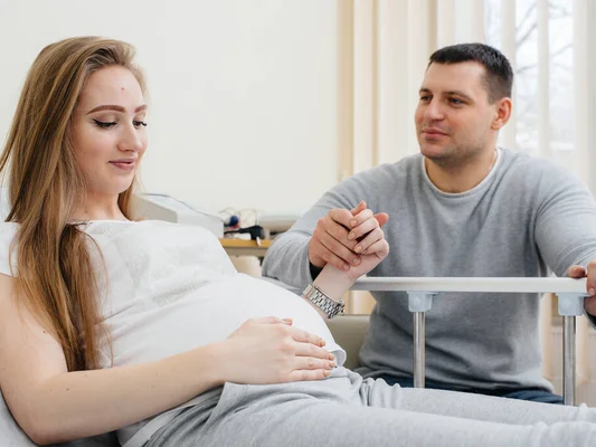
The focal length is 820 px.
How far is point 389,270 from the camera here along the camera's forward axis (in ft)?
6.13

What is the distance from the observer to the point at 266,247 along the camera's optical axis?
104 inches

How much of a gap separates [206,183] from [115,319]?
198 cm

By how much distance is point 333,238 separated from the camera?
153 centimetres

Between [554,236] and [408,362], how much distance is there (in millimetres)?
414

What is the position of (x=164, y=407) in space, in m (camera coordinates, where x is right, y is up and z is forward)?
(-0.16, -0.23, 1.01)

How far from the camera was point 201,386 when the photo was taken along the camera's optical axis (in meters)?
1.00

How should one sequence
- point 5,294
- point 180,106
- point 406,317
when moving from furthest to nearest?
point 180,106 > point 406,317 > point 5,294

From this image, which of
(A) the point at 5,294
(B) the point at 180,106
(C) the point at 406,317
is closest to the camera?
(A) the point at 5,294

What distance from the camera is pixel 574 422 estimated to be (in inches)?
31.6

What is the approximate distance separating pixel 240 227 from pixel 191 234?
1.74 m

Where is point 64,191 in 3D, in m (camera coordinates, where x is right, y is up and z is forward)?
(-0.35, 0.05, 1.24)

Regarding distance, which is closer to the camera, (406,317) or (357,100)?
(406,317)

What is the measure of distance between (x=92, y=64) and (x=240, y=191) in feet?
6.28

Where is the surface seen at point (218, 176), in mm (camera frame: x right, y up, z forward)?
(-303, 182, 3131)

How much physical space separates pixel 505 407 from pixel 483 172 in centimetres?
87

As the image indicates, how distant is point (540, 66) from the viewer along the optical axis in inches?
124

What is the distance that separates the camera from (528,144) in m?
3.25

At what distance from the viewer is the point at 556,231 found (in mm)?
1660

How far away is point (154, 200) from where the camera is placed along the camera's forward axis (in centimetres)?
243

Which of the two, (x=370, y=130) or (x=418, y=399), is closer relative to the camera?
(x=418, y=399)

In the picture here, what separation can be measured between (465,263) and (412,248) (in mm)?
125
